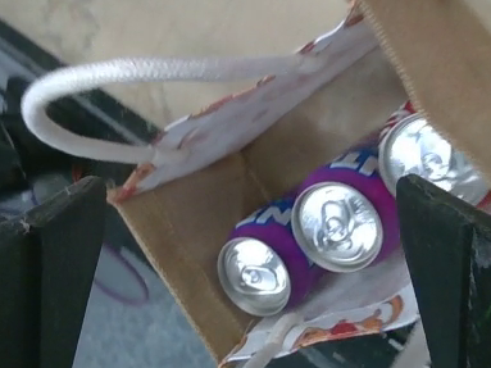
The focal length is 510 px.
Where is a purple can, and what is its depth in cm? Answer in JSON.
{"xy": [267, 273], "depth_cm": 31.9}
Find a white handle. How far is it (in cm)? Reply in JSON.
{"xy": [68, 81], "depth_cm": 18.7}
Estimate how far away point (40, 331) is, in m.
0.103
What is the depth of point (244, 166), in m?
0.434
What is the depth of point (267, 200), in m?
0.439
